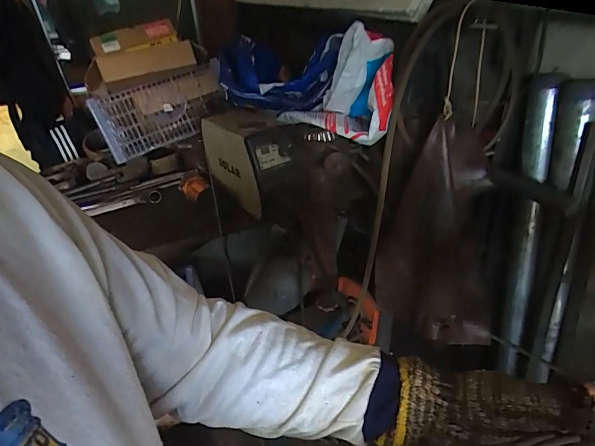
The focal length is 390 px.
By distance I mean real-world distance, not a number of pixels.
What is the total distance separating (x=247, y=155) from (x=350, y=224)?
693 mm

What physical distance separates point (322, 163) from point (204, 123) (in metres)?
0.337

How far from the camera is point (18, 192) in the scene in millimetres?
197

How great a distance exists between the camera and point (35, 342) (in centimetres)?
17.2

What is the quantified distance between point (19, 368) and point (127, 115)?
1138 millimetres

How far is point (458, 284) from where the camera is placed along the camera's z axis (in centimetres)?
103.6

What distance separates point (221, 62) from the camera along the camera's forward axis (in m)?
1.094

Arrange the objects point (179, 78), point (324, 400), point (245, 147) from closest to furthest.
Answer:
point (324, 400) → point (245, 147) → point (179, 78)

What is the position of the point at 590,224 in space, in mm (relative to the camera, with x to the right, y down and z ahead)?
(803, 4, 1061)

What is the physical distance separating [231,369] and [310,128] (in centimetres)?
80.3

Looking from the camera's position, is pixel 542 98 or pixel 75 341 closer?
pixel 75 341

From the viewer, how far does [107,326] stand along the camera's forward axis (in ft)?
0.705

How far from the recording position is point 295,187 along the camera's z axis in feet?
2.837

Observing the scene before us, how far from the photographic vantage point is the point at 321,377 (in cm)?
31.9

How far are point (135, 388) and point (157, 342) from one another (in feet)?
0.184

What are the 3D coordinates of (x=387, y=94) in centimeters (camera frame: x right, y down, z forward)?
(23.0, -32.9, 98.7)

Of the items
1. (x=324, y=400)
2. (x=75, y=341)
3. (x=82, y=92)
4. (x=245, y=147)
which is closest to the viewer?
(x=75, y=341)

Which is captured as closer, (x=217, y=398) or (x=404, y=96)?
(x=217, y=398)

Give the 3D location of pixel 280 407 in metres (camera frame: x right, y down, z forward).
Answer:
(-0.015, 0.155, 0.323)

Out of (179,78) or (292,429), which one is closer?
(292,429)

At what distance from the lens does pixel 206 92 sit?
118.7 centimetres

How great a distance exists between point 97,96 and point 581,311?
154.8 cm

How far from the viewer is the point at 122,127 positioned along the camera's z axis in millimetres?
1191
